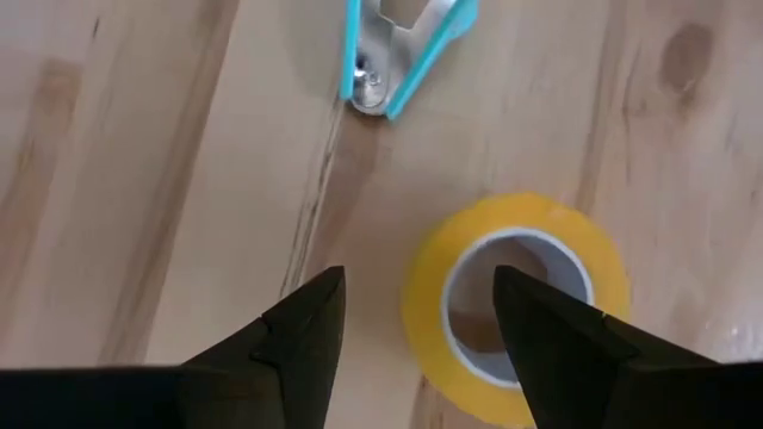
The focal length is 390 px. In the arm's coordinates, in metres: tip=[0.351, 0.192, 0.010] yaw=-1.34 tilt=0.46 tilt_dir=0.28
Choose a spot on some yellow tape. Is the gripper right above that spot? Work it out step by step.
Yellow tape: pixel (434, 293)
Where the gripper would land: (427, 280)
Gap right in the image ≈ 0.001 m
Gap up in the image ≈ -0.003 m
Image right, in the arm's axes = (cos(yaw), sin(yaw)) = (cos(-1.34), sin(-1.34)) = (0.229, -0.973)
Image up, in the arm's axes = (-sin(yaw), cos(yaw)) = (0.973, 0.229)
Move = gap right · image right + gap up · image up = 0.001 · (0.229, -0.973) + (-0.003) · (0.973, 0.229) = (-0.003, -0.002) m
Target = tip + move = (0.351, 0.192) + (-0.003, -0.002) = (0.348, 0.190) m
Length of the move = √((-0.003)² + (-0.002)²) = 0.004 m
Lined up (within 0.02 m)? 0.004 < 0.02, so yes
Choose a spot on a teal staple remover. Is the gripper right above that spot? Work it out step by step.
Teal staple remover: pixel (398, 54)
Where the gripper would land: (427, 280)
Gap right in the image ≈ -0.008 m
Gap up in the image ≈ 0.074 m
Image right, in the arm's axes = (cos(yaw), sin(yaw)) = (cos(-1.34), sin(-1.34)) = (0.229, -0.973)
Image up, in the arm's axes = (-sin(yaw), cos(yaw)) = (0.973, 0.229)
Move = gap right · image right + gap up · image up = -0.008 · (0.229, -0.973) + 0.074 · (0.973, 0.229) = (0.070, 0.025) m
Target = tip + move = (0.351, 0.192) + (0.070, 0.025) = (0.421, 0.217) m
Length of the move = √(0.070² + 0.025²) = 0.074 m
Lined up (within 0.02 m)? 0.074 ≥ 0.02, so no
